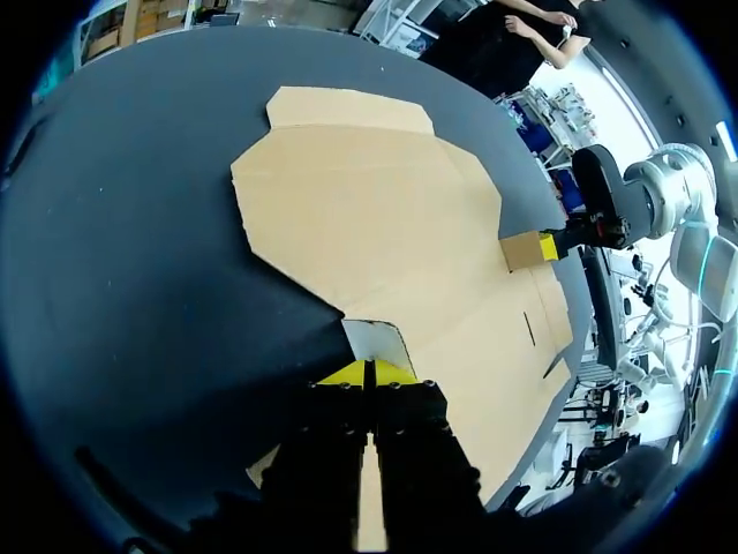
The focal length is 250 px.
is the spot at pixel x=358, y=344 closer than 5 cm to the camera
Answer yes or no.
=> No
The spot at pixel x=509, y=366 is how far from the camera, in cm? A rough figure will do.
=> 19 cm
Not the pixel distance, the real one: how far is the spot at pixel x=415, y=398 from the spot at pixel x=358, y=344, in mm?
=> 52 mm
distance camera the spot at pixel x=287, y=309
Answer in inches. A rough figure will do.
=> 5 in
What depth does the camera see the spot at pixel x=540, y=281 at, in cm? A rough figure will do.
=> 25 cm
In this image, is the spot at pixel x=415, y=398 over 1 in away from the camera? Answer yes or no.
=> Yes
